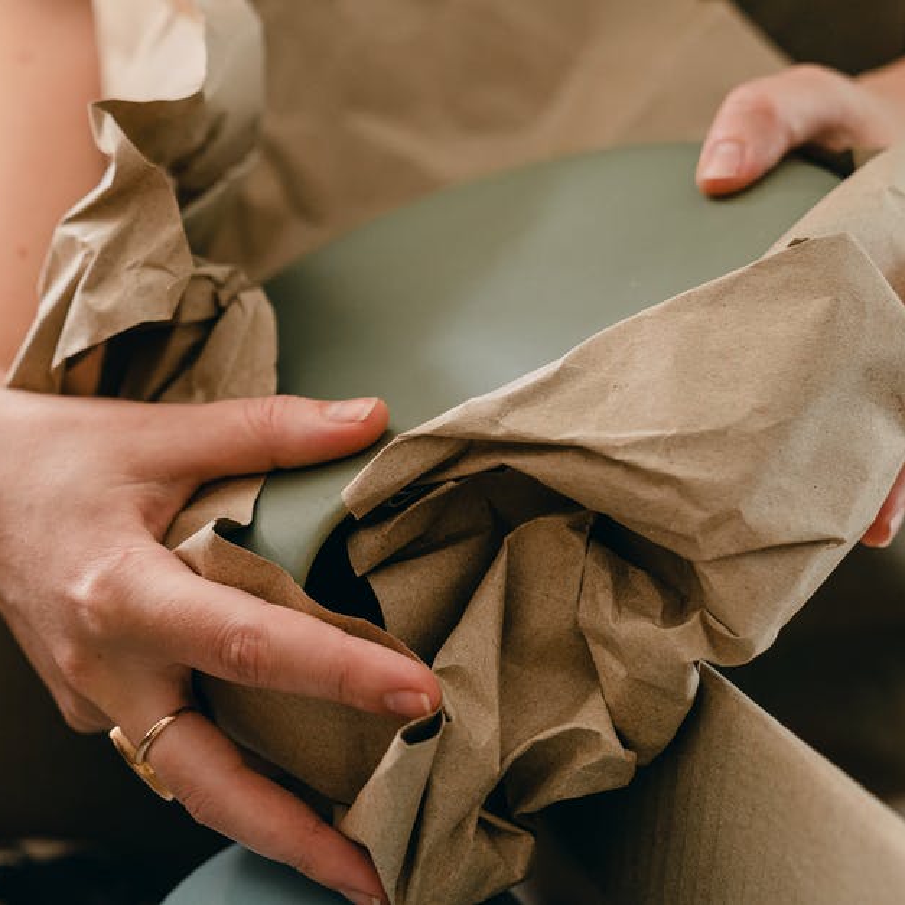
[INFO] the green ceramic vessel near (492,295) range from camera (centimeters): 58.5
